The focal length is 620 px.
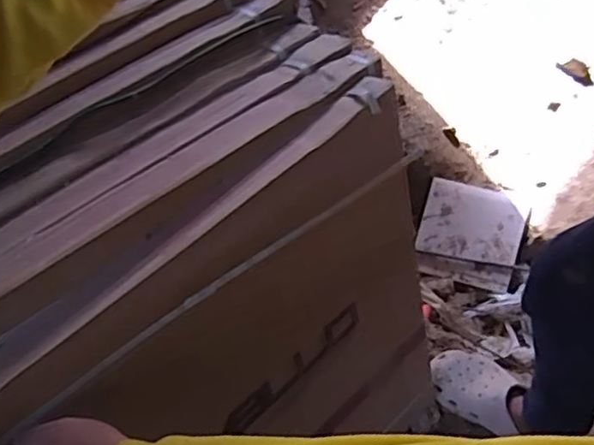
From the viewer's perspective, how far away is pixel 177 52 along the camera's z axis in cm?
69.3

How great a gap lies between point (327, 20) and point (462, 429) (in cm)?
109.3

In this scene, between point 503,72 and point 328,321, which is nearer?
point 328,321

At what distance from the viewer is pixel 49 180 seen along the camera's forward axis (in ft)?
1.924

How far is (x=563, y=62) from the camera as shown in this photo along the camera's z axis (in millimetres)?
1603

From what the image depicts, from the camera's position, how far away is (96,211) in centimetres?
55.6

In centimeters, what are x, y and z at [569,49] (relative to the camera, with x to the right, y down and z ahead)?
(66.7, -42.4, 162.5)

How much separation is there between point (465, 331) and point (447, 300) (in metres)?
0.076

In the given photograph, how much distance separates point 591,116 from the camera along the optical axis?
1534 millimetres

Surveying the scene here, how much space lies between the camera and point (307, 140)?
0.642 meters

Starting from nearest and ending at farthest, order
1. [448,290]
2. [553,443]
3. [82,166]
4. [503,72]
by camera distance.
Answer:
[553,443], [82,166], [448,290], [503,72]

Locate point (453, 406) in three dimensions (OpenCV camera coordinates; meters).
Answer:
(0.270, 0.319, 1.077)

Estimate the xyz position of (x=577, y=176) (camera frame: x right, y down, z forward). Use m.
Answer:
(0.618, -0.098, 1.443)

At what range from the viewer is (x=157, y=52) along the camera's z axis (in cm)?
68.6

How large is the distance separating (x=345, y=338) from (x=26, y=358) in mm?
428

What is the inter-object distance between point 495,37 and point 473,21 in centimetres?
7.3

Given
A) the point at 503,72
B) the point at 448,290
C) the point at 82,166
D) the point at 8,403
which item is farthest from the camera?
the point at 503,72

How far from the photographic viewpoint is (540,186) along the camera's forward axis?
4.705 ft

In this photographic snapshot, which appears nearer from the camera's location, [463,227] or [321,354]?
[321,354]

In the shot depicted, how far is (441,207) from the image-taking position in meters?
1.435

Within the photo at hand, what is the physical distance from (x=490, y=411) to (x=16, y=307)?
81.8 centimetres

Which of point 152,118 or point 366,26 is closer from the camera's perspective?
point 152,118

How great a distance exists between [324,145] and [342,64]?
12.2 centimetres
